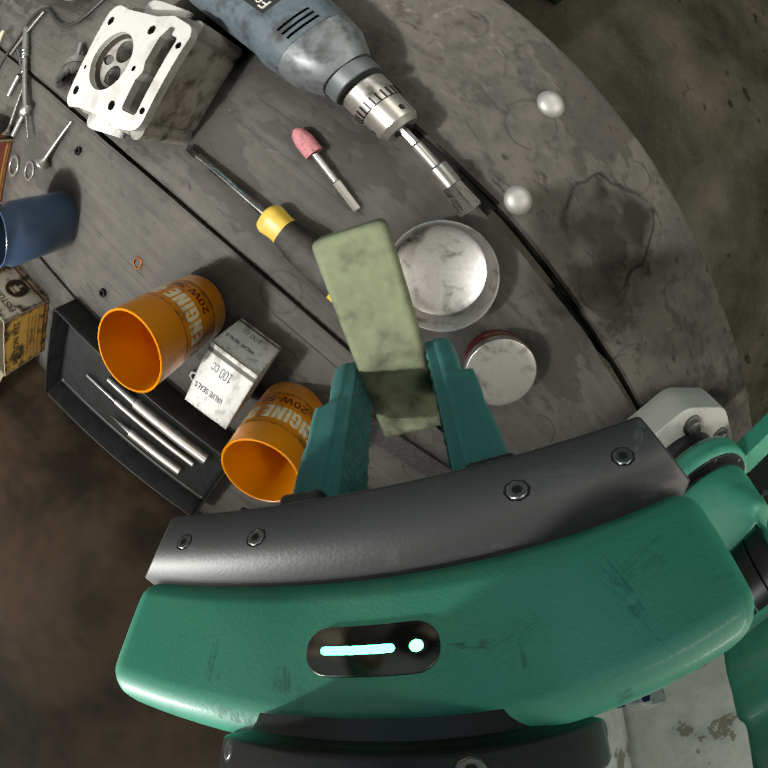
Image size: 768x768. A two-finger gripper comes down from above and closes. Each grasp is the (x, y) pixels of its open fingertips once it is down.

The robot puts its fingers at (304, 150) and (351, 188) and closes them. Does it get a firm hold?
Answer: No

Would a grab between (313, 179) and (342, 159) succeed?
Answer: Yes

